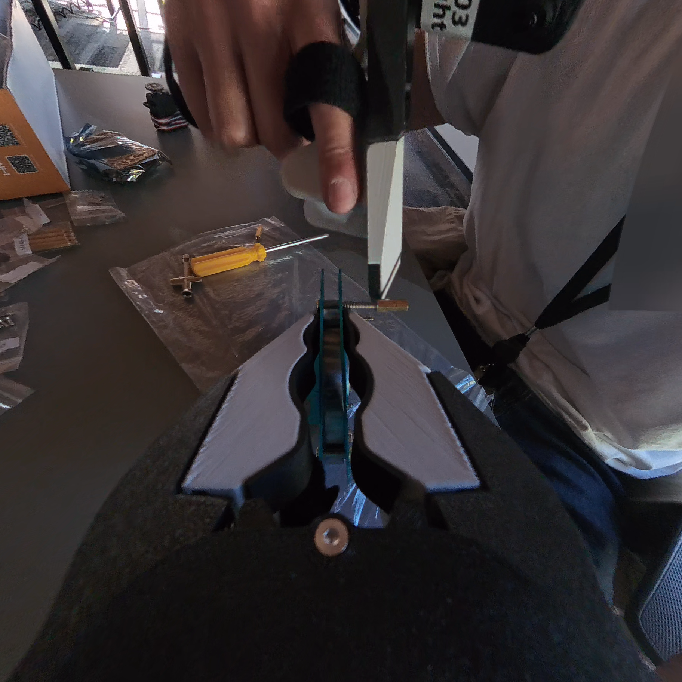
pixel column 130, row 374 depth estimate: 0.220m
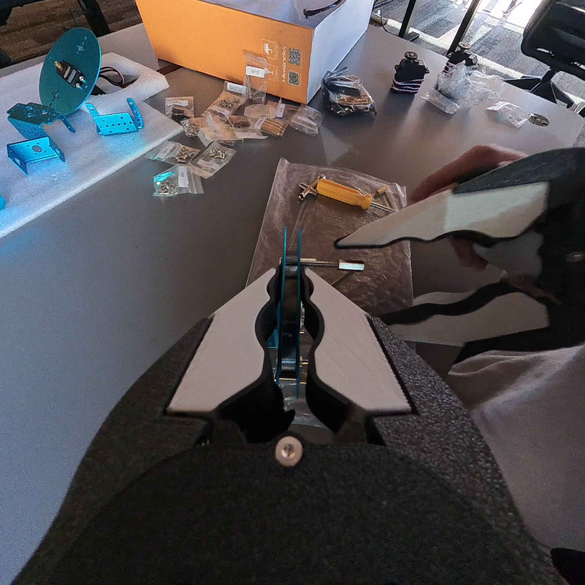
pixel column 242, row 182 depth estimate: 0.315m
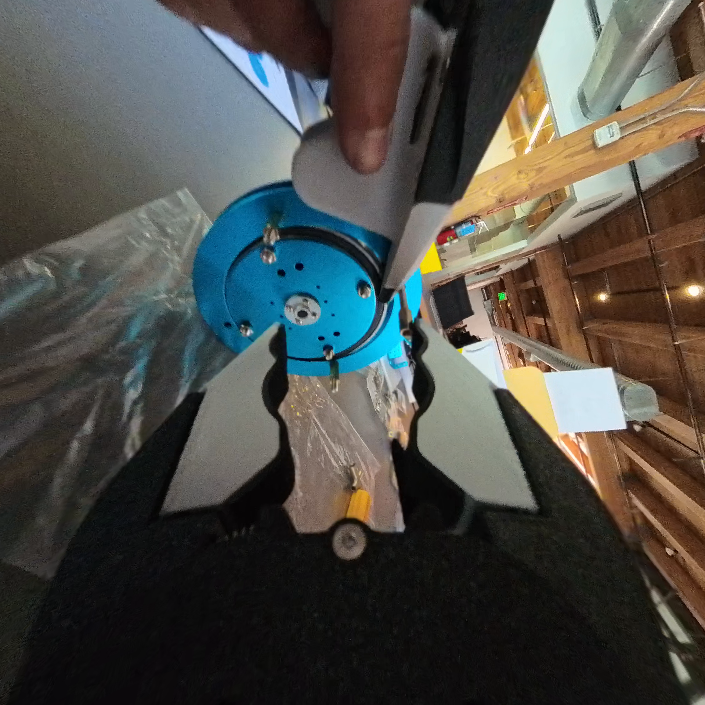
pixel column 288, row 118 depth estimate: 0.374m
